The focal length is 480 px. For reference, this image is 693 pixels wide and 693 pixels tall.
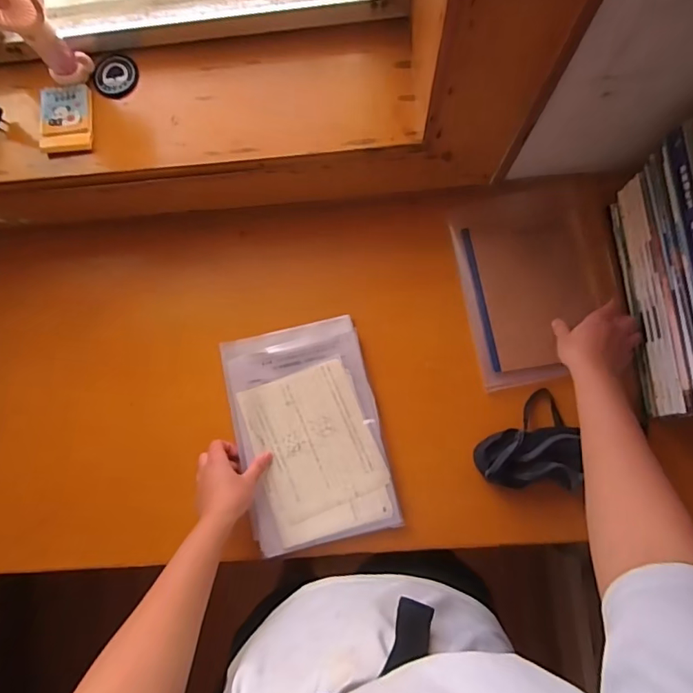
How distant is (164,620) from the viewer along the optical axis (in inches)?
16.50

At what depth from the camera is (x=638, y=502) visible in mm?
399

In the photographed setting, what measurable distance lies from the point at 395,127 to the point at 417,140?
0.033 meters

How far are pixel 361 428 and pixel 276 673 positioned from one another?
29.6 cm

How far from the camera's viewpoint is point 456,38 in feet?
1.366

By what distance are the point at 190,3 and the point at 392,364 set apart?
0.527 m

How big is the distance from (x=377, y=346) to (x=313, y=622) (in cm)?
35.3

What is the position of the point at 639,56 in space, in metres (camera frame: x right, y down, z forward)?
(0.285, -0.283, 0.467)

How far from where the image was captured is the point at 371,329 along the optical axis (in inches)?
27.44

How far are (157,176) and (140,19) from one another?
18.9cm

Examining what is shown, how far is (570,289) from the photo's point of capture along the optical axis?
0.651 meters

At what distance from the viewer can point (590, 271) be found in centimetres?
65.4

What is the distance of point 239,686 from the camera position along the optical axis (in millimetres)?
410

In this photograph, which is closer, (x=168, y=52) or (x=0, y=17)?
(x=0, y=17)

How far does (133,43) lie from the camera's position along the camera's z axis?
2.021 feet

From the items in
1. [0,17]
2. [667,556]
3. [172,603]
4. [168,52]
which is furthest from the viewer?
[168,52]

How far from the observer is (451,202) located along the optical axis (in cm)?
69.1

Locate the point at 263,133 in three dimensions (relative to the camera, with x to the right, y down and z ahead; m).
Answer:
(-0.105, -0.269, 0.604)

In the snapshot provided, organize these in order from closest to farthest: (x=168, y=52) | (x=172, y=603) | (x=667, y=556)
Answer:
(x=667, y=556)
(x=172, y=603)
(x=168, y=52)

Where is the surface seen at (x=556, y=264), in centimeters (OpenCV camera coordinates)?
(28.6, -11.2, 65.4)

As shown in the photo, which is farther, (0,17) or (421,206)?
(421,206)

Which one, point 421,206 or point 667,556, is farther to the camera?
point 421,206

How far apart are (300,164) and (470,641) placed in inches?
22.17
